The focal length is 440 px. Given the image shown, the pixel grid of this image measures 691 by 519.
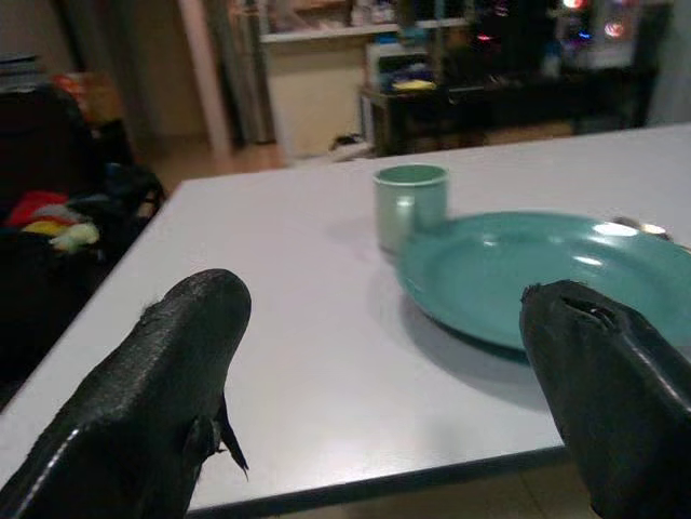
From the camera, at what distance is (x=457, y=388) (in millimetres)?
281

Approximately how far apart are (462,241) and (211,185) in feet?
1.71

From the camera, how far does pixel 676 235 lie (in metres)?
0.44

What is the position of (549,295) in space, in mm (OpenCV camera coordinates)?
(41, 7, 90)

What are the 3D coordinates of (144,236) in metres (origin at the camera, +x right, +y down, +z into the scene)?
(-0.274, -0.033, 0.585)

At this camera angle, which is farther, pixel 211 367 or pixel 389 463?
pixel 389 463

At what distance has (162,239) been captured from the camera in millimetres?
568

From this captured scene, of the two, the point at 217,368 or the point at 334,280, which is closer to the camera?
the point at 217,368

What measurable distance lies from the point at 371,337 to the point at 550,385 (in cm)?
25.0

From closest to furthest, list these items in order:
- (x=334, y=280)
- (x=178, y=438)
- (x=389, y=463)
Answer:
(x=178, y=438)
(x=389, y=463)
(x=334, y=280)

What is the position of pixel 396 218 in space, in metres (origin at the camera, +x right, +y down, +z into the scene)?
(0.046, -0.040, 0.425)

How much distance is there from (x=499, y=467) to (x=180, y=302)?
0.22 meters

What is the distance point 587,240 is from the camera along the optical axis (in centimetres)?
39.9

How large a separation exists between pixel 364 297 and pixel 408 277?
0.05m

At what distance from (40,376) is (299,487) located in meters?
0.24

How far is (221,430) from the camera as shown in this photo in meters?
0.10

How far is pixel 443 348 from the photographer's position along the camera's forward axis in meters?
0.32

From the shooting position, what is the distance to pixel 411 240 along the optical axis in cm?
41.8

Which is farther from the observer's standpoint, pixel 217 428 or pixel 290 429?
pixel 290 429

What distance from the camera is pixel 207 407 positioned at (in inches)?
3.04

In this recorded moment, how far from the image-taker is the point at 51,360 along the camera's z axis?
0.35m

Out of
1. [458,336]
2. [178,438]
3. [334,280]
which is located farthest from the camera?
[334,280]
